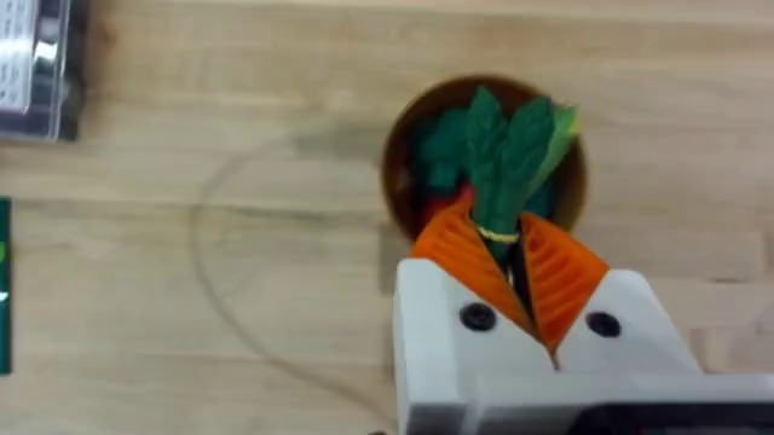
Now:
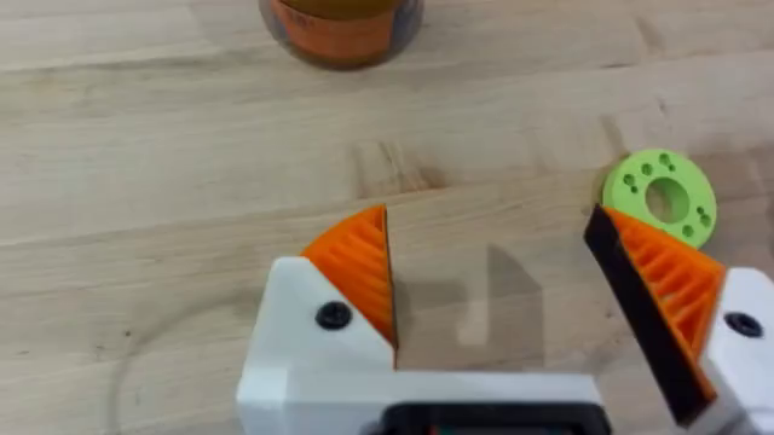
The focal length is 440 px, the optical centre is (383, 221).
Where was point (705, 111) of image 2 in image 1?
out of view
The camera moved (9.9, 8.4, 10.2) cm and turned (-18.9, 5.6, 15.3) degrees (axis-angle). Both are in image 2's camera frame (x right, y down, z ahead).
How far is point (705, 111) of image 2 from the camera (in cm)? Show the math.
In image 1: out of view, so can't triangulate
Depth by eye: about 29.3 cm
